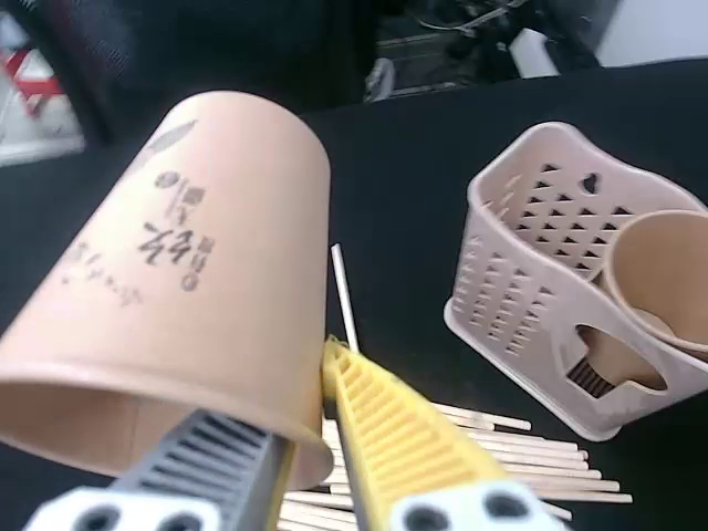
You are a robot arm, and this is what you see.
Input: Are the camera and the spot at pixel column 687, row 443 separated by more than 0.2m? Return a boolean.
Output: true
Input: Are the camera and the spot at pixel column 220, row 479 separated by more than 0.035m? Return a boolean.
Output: true
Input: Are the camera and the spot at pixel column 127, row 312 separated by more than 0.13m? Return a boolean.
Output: false
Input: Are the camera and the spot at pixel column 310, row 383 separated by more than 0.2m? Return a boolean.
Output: false
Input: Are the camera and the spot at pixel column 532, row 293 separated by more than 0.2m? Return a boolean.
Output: true
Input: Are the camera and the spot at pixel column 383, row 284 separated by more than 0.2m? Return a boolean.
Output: true
